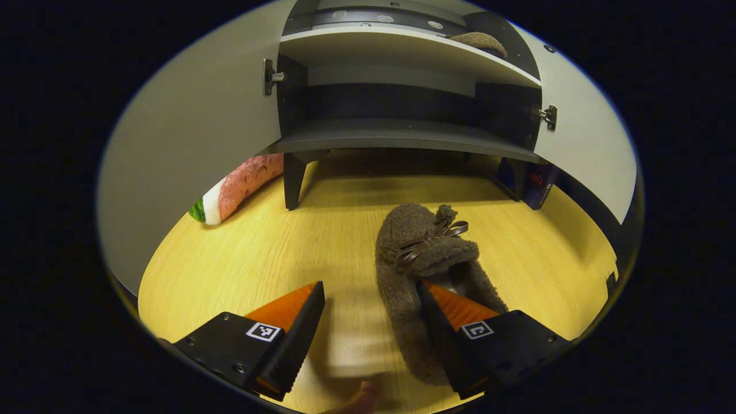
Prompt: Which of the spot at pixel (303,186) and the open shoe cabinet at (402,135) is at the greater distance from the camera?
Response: The spot at pixel (303,186).

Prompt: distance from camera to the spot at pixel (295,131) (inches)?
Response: 10.0 in.

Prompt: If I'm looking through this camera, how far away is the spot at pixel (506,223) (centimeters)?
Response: 24.6 cm.

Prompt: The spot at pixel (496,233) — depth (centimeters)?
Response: 23.1 cm.

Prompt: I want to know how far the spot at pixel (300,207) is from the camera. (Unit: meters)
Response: 0.282 m.

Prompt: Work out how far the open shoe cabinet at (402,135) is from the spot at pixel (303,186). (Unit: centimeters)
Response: 21.3 cm.

